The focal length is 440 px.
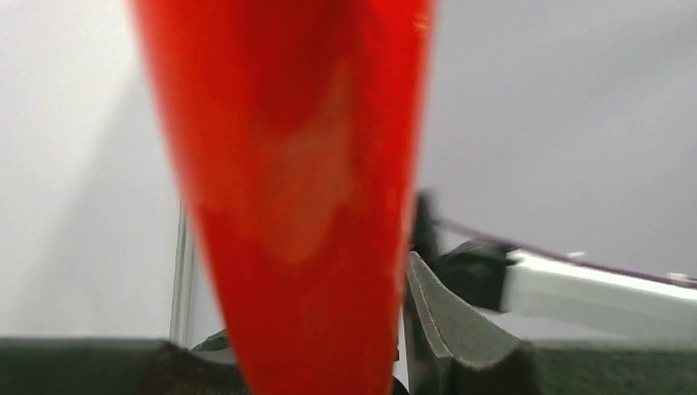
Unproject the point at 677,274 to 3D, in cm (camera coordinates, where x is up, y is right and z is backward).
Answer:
(-12.0, 51.0, -63.6)

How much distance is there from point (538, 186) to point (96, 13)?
0.715 meters

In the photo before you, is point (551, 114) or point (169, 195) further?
point (169, 195)

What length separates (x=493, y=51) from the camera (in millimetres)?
687

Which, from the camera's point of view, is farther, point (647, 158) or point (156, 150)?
point (156, 150)

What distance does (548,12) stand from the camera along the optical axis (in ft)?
2.157

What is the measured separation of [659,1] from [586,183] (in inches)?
11.26

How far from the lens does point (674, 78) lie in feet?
2.018

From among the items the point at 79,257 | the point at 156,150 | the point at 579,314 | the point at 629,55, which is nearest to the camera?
the point at 579,314

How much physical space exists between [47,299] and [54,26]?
0.384 metres

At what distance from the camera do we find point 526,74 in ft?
2.215

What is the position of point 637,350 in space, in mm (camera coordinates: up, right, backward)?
(-12, 23, -33)

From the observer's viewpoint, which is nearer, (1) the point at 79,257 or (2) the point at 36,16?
(2) the point at 36,16

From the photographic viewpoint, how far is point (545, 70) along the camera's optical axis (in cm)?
66.7

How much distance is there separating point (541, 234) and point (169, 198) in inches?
27.14

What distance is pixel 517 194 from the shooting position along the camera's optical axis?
697mm

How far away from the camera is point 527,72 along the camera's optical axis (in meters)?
0.675

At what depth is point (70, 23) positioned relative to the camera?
2.029ft

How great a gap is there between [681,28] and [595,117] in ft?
0.559

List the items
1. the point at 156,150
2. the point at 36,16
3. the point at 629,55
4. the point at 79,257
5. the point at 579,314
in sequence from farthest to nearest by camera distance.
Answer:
the point at 156,150, the point at 79,257, the point at 629,55, the point at 36,16, the point at 579,314

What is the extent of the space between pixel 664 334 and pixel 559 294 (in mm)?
96

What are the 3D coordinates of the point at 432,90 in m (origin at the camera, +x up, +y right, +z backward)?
(0.178, 0.141, -0.723)

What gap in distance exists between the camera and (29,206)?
61.6 centimetres
